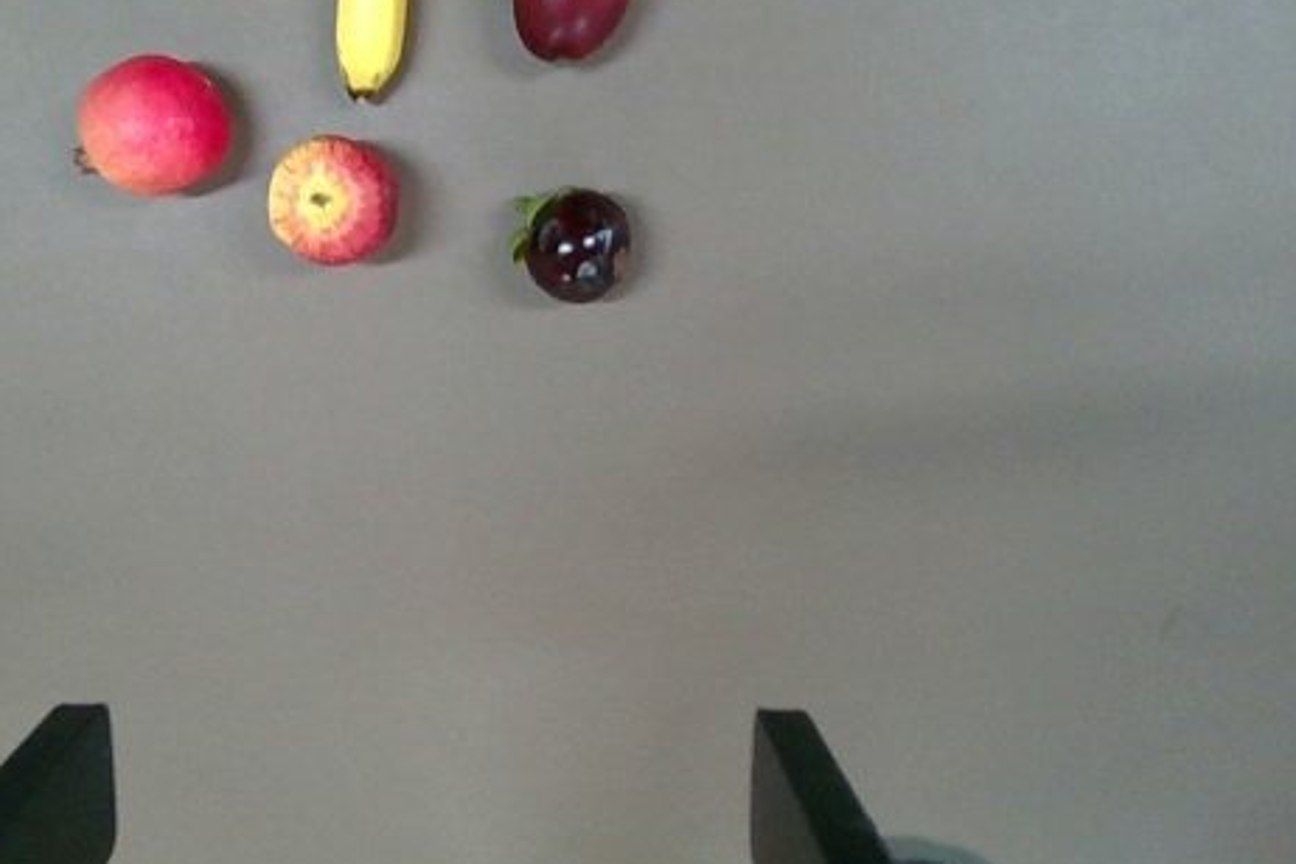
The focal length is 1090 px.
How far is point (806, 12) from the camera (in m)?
0.592
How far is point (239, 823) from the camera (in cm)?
70.2
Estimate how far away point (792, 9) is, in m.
0.593
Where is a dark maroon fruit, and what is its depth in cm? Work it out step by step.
Location: (568, 242)
Endpoints: (511, 245), (629, 245)
Size in pixels = 629 − 511 = 118 px
True size ≈ 6.4 cm
Distance = focal length × true size ÷ size in pixels = 1090 × 6.4 ÷ 118 = 59.1 cm
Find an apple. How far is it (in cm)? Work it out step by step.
Location: (332, 194)
Endpoints: (333, 136), (333, 265)
Size in pixels = 265 − 136 = 129 px
True size ≈ 6.8 cm
Distance = focal length × true size ÷ size in pixels = 1090 × 6.8 ÷ 129 = 57.5 cm
